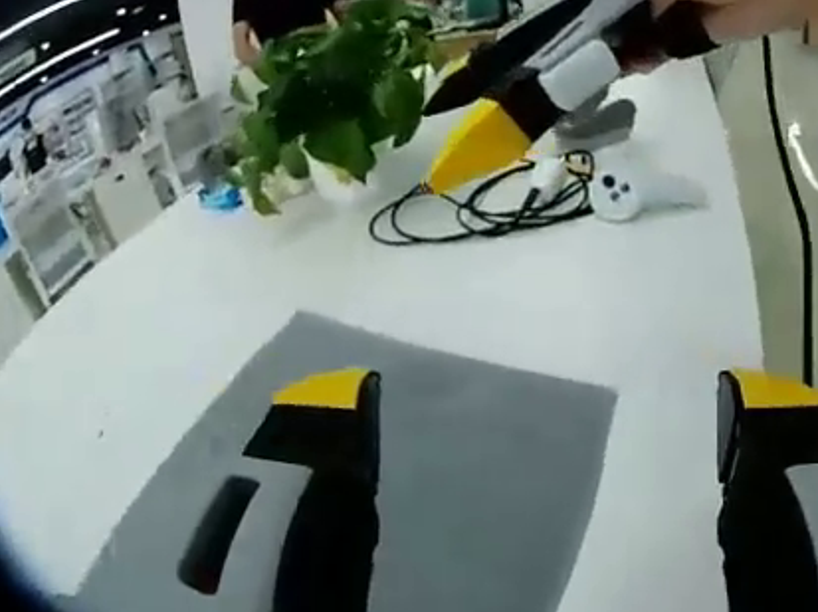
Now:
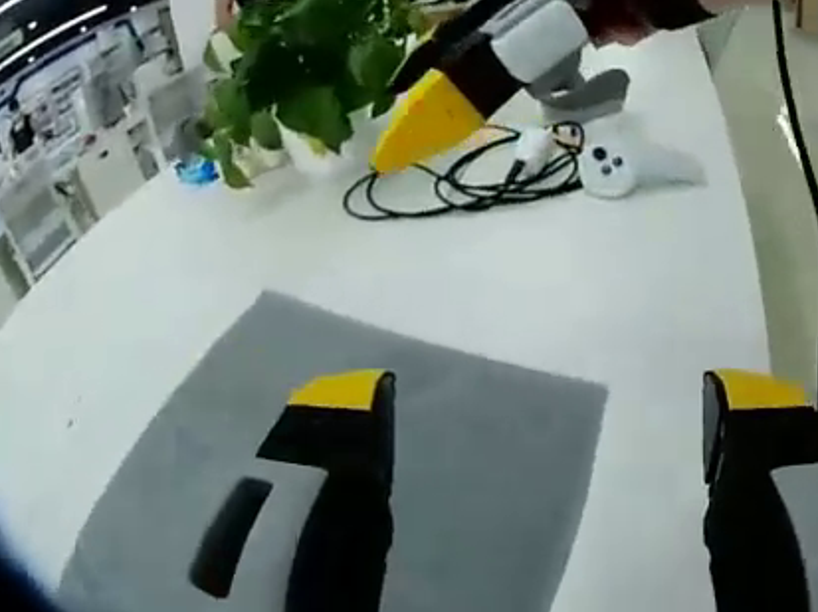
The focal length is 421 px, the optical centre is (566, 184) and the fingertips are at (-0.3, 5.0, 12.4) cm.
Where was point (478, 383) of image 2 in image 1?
[495, 389]
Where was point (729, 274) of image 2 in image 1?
[728, 289]
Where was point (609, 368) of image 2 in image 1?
[618, 375]
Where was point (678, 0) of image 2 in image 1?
[690, 34]
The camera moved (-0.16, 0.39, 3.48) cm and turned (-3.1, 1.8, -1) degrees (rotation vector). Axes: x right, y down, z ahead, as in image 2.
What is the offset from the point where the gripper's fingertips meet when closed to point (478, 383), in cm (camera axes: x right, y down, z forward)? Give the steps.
Match in image 1: (495, 389)
Lens distortion: too large to triangulate
Estimated depth: about 25.5 cm
Right of the camera: about -5.9 cm
Down from the camera: about 13.3 cm
Offset = (right, down, depth) - fingertips = (-5.9, 13.3, 25.5) - (-0.3, 5.0, 12.4) = (-5.6, 8.3, 13.1) cm
Is that point where the fingertips would close? no
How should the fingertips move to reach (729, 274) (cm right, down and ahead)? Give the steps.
Match in image 1: (728, 289)
Lens distortion: too large to triangulate
Estimated depth: about 32.7 cm
Right of the camera: about 13.7 cm
Down from the camera: about 7.6 cm
Offset = (right, down, depth) - fingertips = (13.7, 7.6, 32.7) - (-0.3, 5.0, 12.4) = (14.0, 2.6, 20.3) cm
Is that point where the fingertips would close? no
